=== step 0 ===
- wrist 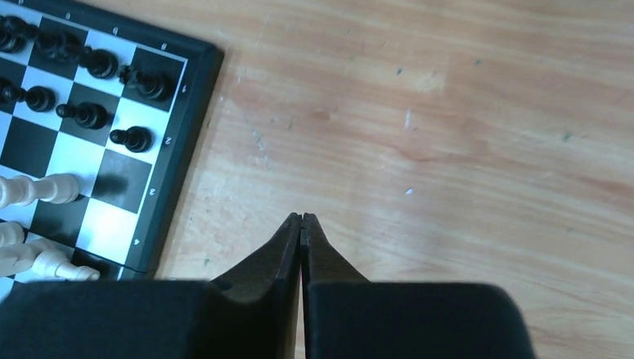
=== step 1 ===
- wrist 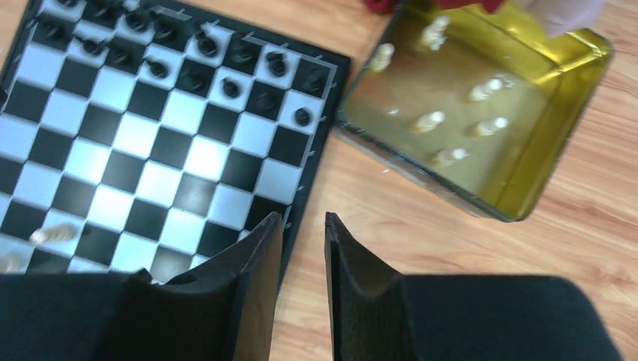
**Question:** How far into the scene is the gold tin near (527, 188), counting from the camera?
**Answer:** approx. 10.5 in

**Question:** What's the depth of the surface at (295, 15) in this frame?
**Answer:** approx. 11.9 in

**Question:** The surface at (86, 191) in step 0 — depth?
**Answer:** approx. 8.2 in

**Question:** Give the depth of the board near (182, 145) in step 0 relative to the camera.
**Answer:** approx. 8.0 in

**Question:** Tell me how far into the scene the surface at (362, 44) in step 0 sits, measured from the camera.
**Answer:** approx. 8.3 in

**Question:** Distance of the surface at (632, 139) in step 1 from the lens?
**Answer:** approx. 12.3 in

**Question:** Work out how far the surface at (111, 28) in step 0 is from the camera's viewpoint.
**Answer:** approx. 8.1 in

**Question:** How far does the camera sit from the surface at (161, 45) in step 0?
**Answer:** approx. 8.0 in

